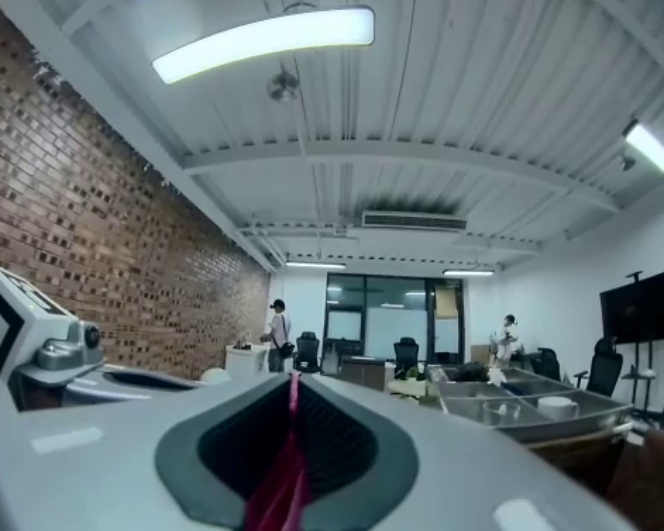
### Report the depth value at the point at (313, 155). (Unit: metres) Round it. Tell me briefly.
The depth of the point at (313, 155) is 1.8 m.

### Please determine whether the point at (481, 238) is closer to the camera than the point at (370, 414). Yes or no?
no

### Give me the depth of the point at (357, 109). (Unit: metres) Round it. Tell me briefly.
Along the camera's viewing axis, the point at (357, 109) is 1.5 m out.

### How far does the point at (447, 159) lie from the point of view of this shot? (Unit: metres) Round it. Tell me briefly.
Along the camera's viewing axis, the point at (447, 159) is 1.8 m out.

